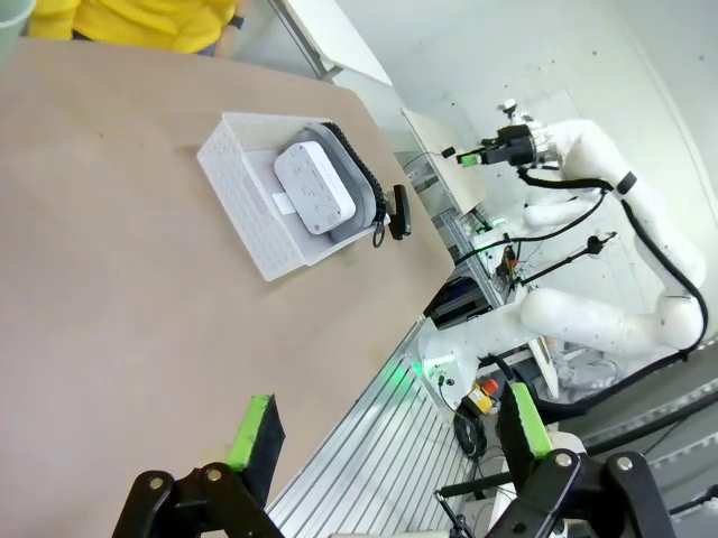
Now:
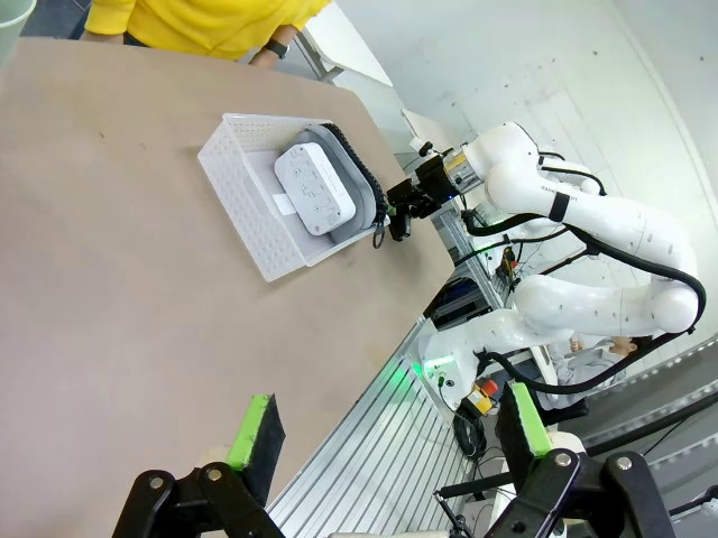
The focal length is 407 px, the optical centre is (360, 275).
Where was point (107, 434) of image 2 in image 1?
[106, 434]
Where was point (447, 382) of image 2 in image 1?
[447, 381]
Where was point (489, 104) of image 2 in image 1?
[489, 104]
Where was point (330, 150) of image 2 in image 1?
[330, 149]
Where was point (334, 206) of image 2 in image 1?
[334, 205]
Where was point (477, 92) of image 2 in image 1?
[477, 91]
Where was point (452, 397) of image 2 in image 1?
[452, 396]
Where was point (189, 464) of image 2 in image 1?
[188, 465]
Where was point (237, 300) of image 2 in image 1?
[236, 300]
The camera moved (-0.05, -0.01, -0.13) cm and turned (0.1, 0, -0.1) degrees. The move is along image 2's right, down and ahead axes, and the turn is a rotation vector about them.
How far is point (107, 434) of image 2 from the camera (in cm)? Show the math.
In image 1: (106, 434)
Lens distortion: too large to triangulate
Depth by eye ≈ 26.8 cm
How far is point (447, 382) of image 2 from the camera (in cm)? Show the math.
In image 1: (447, 381)
Lens distortion: small
Corrected for the turn = (447, 381) rotated by (-0.1, 0, 0.1) degrees = (447, 382)
Shift in x = 447 − 447 = 0 px, too small to triangulate
Depth by eye ≈ 101.1 cm
